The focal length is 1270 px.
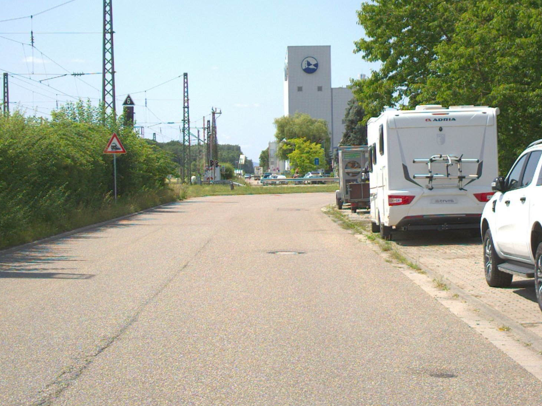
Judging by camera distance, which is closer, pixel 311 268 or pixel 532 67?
pixel 311 268

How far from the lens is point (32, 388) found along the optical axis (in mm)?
8927

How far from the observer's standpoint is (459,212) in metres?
25.5

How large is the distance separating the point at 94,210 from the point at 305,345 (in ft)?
80.3

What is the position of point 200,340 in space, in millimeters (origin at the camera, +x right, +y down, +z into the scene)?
(-633, 1230, 11406)

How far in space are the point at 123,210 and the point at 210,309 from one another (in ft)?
83.2

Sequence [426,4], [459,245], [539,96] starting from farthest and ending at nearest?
1. [426,4]
2. [539,96]
3. [459,245]

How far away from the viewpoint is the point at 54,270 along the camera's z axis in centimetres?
1910

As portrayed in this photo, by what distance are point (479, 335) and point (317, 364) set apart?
2.38m

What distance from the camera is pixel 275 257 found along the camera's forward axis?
22.7 m

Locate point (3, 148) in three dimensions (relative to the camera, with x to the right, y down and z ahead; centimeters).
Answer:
(-478, -97, 2268)

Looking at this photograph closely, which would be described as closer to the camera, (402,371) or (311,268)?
(402,371)

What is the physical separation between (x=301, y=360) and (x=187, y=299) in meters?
5.04

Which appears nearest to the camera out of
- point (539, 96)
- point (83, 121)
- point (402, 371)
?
point (402, 371)

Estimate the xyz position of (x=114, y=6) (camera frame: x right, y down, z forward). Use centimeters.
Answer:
(-777, -972, 6287)

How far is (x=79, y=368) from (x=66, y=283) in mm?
7502

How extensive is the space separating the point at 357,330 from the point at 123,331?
7.43 feet

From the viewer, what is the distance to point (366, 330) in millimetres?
12318

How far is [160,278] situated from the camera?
714 inches

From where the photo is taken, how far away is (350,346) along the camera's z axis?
36.9 ft

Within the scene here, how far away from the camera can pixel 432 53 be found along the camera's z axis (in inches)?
1418

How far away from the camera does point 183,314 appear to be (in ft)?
44.8

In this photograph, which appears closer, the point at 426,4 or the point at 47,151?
the point at 47,151
